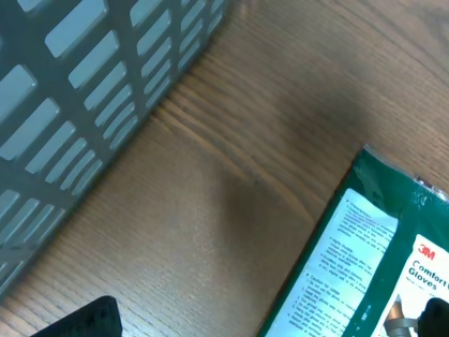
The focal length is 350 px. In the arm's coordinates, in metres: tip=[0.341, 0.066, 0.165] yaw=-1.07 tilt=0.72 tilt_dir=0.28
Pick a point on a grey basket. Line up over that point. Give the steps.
Grey basket: pixel (49, 71)
Where the gripper would land: (221, 294)
Offset right in the image ~ -0.072 m
Offset up in the image ~ 0.078 m
Image right, in the arm's axes = (cos(yaw), sin(yaw)) = (cos(-1.07), sin(-1.07)) = (0.480, -0.877)
Image up, in the arm's axes = (-sin(yaw), cos(yaw)) = (0.877, 0.480)
Move = offset right * image right + offset up * image up = -0.072 * (0.480, -0.877) + 0.078 * (0.877, 0.480) = (0.034, 0.101) m
New position = tip + move = (0.341, 0.066) + (0.034, 0.101) = (0.375, 0.167) m
Distance to move = sqrt(0.034**2 + 0.101**2) = 0.107 m
Lined up before the move (within 0.02 m)? 0.107 >= 0.02, so no
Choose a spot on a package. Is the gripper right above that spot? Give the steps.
Package: pixel (398, 248)
Where the gripper would land: (221, 294)
Offset right in the image ~ 0.139 m
Offset up in the image ~ 0.037 m
Image right, in the arm's axes = (cos(yaw), sin(yaw)) = (cos(-1.07), sin(-1.07)) = (0.480, -0.877)
Image up, in the arm's axes = (-sin(yaw), cos(yaw)) = (0.877, 0.480)
Move = offset right * image right + offset up * image up = 0.139 * (0.480, -0.877) + 0.037 * (0.877, 0.480) = (0.099, -0.104) m
New position = tip + move = (0.341, 0.066) + (0.099, -0.104) = (0.440, -0.038) m
Distance to move = sqrt(0.099**2 + (-0.104)**2) = 0.144 m
Lined up (within 0.02 m)? 0.144 >= 0.02, so no
